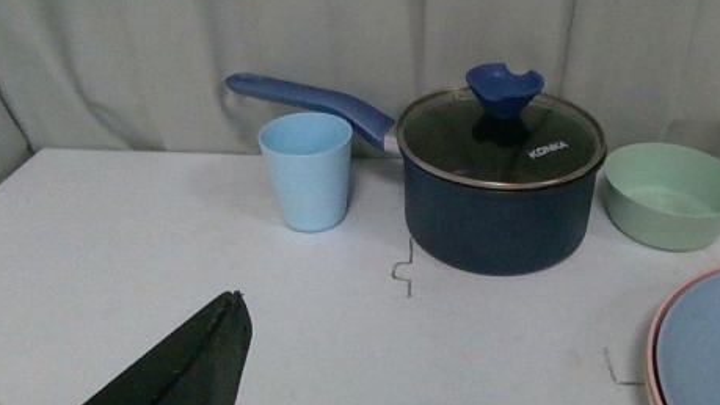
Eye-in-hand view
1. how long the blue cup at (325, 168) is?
Roughly 10.4 cm at its longest.
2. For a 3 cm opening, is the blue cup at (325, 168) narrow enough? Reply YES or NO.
NO.
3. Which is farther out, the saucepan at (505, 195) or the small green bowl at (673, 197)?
The small green bowl.
